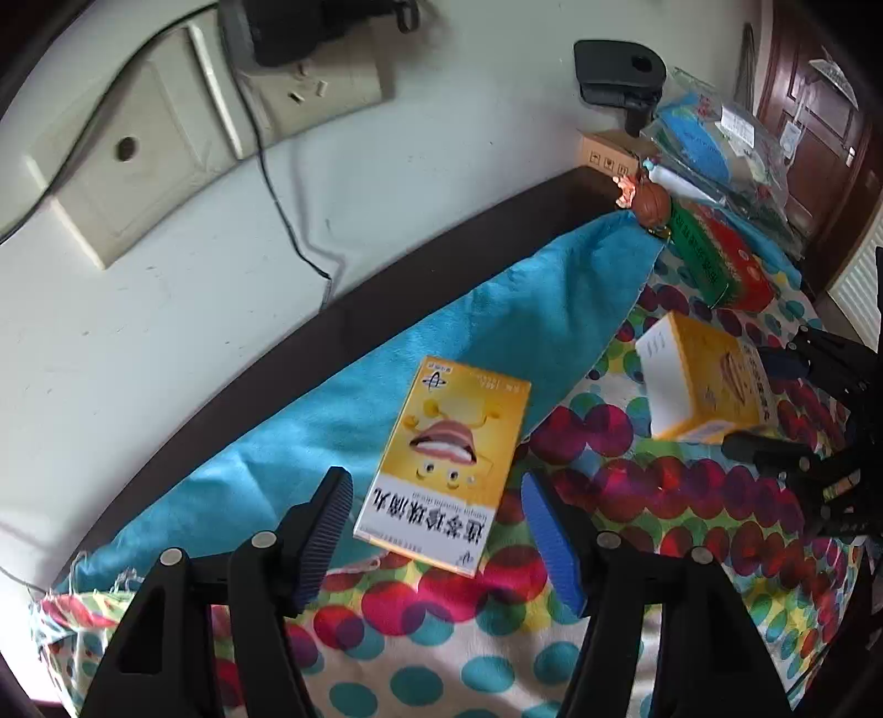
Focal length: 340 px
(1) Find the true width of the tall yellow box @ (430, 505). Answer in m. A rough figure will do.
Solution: 0.05 metres
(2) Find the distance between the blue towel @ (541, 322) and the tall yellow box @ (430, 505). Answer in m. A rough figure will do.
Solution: 0.13 metres
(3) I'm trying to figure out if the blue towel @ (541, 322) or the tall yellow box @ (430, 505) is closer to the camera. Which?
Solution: the tall yellow box
